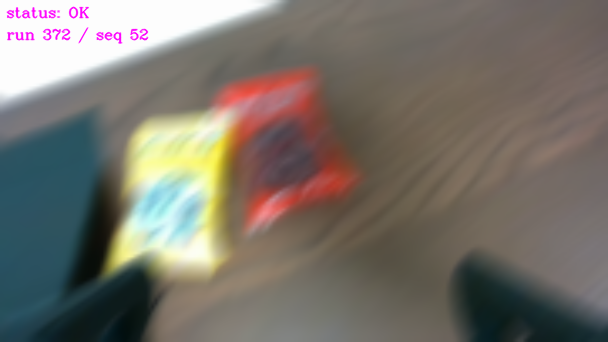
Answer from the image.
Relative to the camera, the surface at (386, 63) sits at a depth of 39.6 cm.
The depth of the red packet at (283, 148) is 32.4 cm.
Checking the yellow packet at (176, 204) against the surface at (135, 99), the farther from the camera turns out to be the surface at (135, 99).
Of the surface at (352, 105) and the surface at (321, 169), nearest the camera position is the surface at (321, 169).
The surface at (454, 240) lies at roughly 30.5 cm from the camera.
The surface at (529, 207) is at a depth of 31.3 cm.
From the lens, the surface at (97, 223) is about 33.8 cm away.
